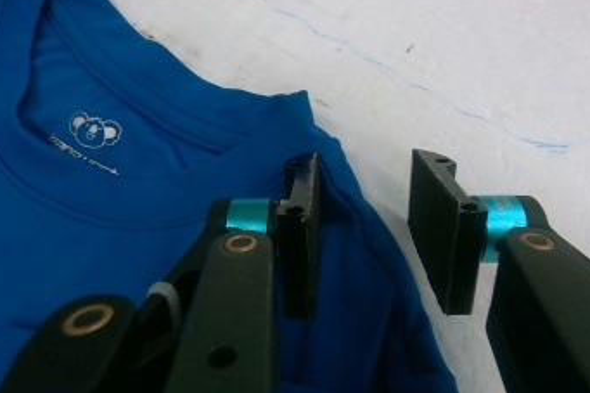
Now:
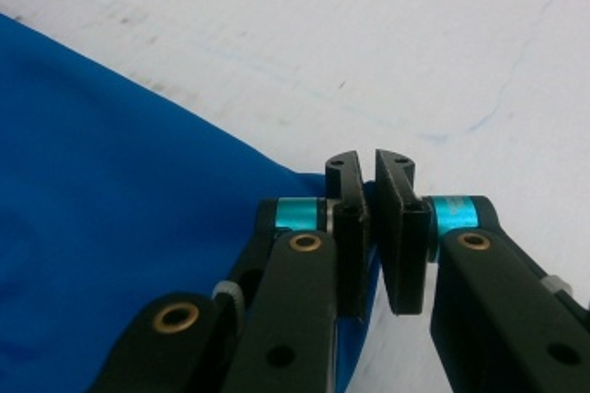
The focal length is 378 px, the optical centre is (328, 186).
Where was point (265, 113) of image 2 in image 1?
[297, 85]
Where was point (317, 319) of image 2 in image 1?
on the gripper
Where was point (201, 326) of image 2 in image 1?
on the gripper
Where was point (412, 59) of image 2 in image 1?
[513, 15]
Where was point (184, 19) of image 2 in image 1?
out of view
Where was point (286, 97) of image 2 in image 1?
[328, 62]
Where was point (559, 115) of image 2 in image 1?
out of view
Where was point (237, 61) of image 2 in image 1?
[260, 1]
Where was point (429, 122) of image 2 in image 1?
[540, 116]
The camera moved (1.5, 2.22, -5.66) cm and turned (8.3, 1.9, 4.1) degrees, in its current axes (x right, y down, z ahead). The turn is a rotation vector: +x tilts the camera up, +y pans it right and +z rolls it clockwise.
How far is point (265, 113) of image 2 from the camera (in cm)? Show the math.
Same point in image 1: (297, 85)
Lens distortion: small
With the camera's turn undone = (297, 85) rotated by (-8.3, -1.9, -4.1) degrees = (280, 144)
Disparity in y = 144 - 113 = 31 px
Pixels from centre = 144 - 186 = -42 px
Depth = (focal length × move down - pixels from centre × move ahead) / disparity = (378 × 2.22 - (-42) × (-5.66)) / 31 = (839.16 - 237.72) / 31 = 601.44 / 31 = 19.4 cm
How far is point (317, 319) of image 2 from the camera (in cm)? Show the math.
Same point in image 1: it moves with the camera, so can't triangulate
Depth by eye ≈ 5.4 cm
